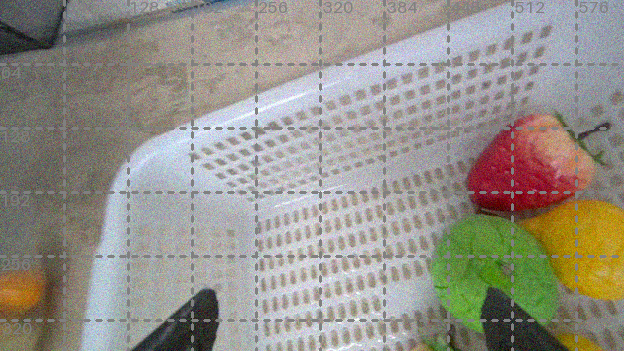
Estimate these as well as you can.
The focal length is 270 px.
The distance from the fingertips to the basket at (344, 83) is 12 cm.
